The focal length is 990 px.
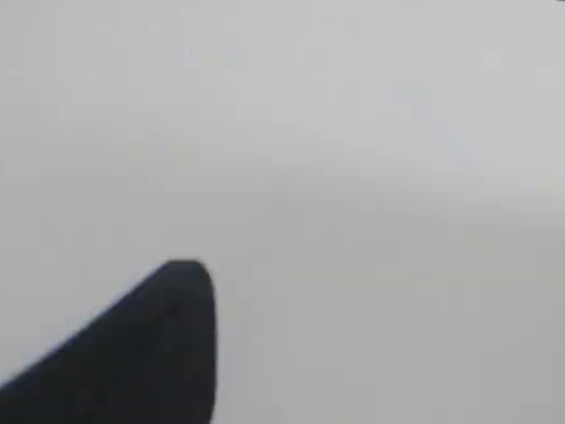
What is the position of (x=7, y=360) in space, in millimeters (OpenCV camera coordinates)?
(-85, 45, 342)

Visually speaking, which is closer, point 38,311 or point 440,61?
point 38,311

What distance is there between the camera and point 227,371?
34.3 centimetres

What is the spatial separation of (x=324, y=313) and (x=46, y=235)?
0.110 m

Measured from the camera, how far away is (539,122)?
1.600 ft

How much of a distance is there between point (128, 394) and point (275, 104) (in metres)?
0.400

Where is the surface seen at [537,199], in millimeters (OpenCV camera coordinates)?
(113, -4, 434)

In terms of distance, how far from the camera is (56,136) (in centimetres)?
45.3

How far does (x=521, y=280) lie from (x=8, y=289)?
0.613 feet

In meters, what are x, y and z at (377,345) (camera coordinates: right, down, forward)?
(0.033, 0.047, 0.355)

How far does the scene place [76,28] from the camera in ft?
1.781

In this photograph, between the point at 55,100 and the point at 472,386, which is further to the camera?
the point at 55,100

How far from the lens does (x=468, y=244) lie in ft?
1.329

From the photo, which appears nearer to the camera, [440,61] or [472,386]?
[472,386]

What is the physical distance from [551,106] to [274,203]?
0.169m

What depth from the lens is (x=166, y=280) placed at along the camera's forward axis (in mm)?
115

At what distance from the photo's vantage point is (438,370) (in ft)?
1.135

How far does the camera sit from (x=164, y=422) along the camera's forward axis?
0.106m

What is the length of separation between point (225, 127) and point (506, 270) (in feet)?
0.500

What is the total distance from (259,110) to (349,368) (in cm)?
17.6

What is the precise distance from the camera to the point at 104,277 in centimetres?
37.9
